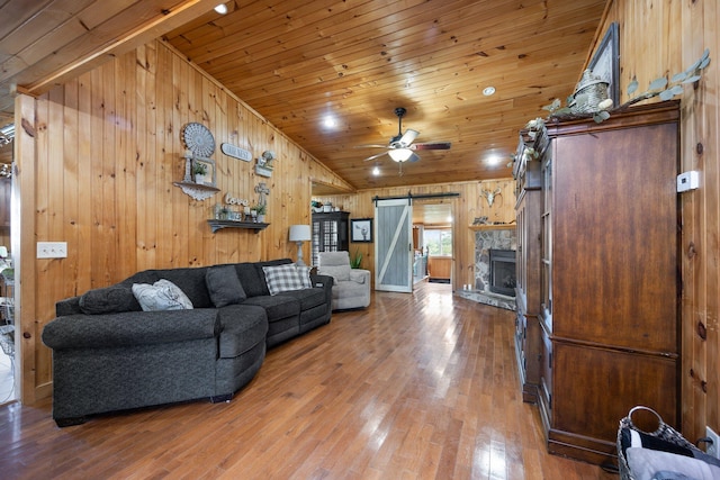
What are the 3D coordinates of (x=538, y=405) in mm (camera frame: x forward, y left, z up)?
(2068, -1262, -1170)

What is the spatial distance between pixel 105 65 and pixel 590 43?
15.3 feet

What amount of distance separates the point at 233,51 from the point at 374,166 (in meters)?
3.32

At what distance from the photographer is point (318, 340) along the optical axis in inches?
138

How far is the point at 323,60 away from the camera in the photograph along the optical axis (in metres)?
3.32

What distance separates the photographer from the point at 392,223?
22.6ft

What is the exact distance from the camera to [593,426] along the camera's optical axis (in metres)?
1.57

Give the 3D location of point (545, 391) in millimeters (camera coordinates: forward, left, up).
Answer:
(1920, -1216, -998)

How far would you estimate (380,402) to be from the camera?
2.14 m

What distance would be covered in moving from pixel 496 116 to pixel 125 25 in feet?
13.6

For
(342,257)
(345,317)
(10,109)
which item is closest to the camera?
(10,109)

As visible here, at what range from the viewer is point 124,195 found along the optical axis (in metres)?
2.85

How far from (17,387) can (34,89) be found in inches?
89.2

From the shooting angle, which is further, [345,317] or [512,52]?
[345,317]

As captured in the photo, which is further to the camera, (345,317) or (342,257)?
(342,257)

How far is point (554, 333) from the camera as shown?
1.66 m

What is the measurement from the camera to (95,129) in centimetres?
262

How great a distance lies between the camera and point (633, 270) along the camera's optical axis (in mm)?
1472

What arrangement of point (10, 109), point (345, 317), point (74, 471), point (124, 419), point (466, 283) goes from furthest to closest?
point (466, 283) → point (345, 317) → point (10, 109) → point (124, 419) → point (74, 471)

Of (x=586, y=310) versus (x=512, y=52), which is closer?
(x=586, y=310)

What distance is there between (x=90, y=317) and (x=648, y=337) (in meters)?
3.26

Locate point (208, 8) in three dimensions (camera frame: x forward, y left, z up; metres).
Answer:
(1.66, 0.86, 1.32)

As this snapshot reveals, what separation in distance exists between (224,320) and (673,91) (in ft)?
9.93
